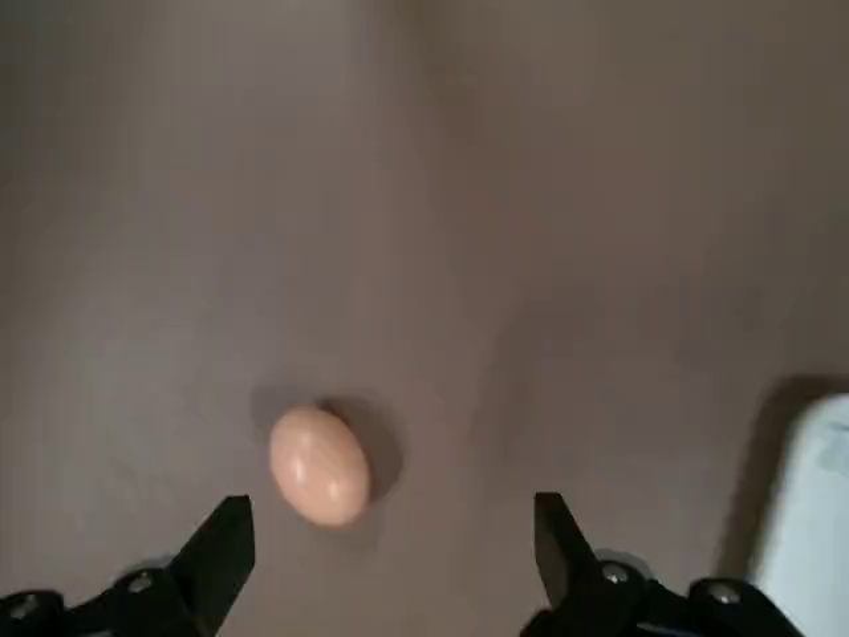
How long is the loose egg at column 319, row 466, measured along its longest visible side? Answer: 6.2 cm.
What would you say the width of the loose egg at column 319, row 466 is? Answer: 4.4 cm.
